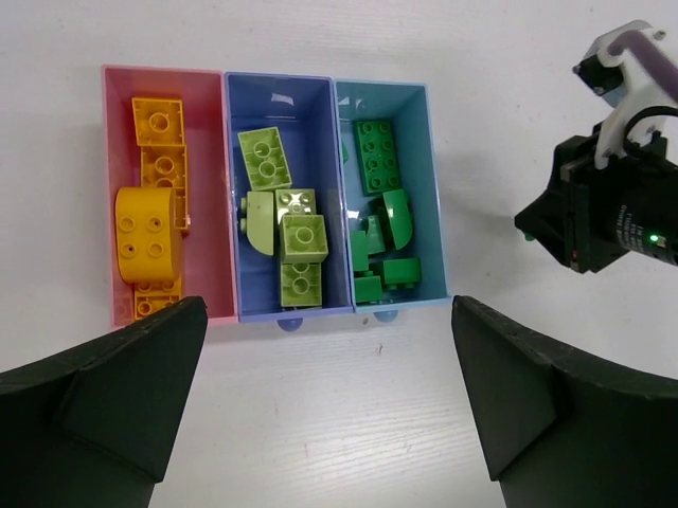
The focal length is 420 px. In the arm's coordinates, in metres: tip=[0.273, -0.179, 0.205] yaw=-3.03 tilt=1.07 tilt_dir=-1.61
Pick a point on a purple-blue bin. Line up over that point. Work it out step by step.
Purple-blue bin: pixel (298, 105)
Spot straight below the gripper: (283, 314)
Gap right in the image: about 0.013 m
Gap up in the image: about 0.159 m
Image right, in the arm's axes = (cos(yaw), sin(yaw)) = (cos(-3.03), sin(-3.03)) = (-0.994, -0.111)
Image up, in the arm's axes = (-sin(yaw), cos(yaw)) = (0.111, -0.994)
Move = gap right * image right + gap up * image up = 0.013 * (-0.994, -0.111) + 0.159 * (0.111, -0.994) = (0.005, -0.159) m
Target = tip + move = (0.273, -0.179) + (0.005, -0.159) = (0.278, -0.338) m
Distance to move = sqrt(0.005^2 + (-0.159)^2) = 0.159 m
Already lined up (within 0.02 m)? 0.159 >= 0.02, so no
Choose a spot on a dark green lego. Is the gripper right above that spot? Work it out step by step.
Dark green lego: pixel (377, 161)
Spot straight below the gripper: (283, 314)
Gap right in the image: about 0.084 m
Gap up in the image: about 0.129 m
Image right, in the arm's axes = (cos(yaw), sin(yaw)) = (cos(-3.03), sin(-3.03)) = (-0.994, -0.111)
Image up, in the arm's axes = (-sin(yaw), cos(yaw)) = (0.111, -0.994)
Move = gap right * image right + gap up * image up = 0.084 * (-0.994, -0.111) + 0.129 * (0.111, -0.994) = (-0.069, -0.138) m
Target = tip + move = (0.273, -0.179) + (-0.069, -0.138) = (0.204, -0.317) m
Distance to move = sqrt((-0.069)^2 + (-0.138)^2) = 0.154 m
Lined up (within 0.02 m)? 0.154 >= 0.02, so no
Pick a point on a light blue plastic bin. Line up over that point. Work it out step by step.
Light blue plastic bin: pixel (400, 103)
Spot straight below the gripper: (283, 314)
Gap right in the image: about 0.095 m
Gap up in the image: about 0.169 m
Image right, in the arm's axes = (cos(yaw), sin(yaw)) = (cos(-3.03), sin(-3.03)) = (-0.994, -0.111)
Image up, in the arm's axes = (-sin(yaw), cos(yaw)) = (0.111, -0.994)
Move = gap right * image right + gap up * image up = 0.095 * (-0.994, -0.111) + 0.169 * (0.111, -0.994) = (-0.076, -0.179) m
Target = tip + move = (0.273, -0.179) + (-0.076, -0.179) = (0.197, -0.358) m
Distance to move = sqrt((-0.076)^2 + (-0.179)^2) = 0.194 m
Already lined up (within 0.02 m)? 0.194 >= 0.02, so no
